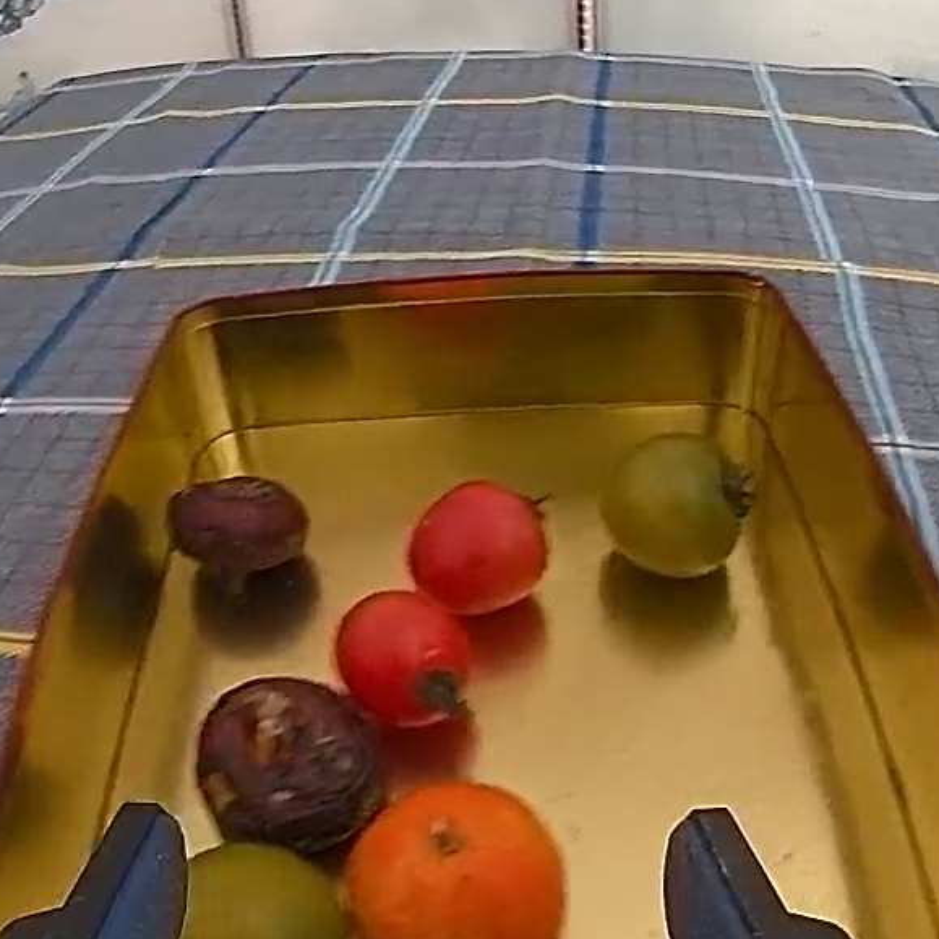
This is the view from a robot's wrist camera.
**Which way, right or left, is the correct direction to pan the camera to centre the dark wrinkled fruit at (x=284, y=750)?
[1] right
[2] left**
2

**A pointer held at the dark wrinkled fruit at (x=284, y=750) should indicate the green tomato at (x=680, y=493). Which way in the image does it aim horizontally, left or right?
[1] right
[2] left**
1

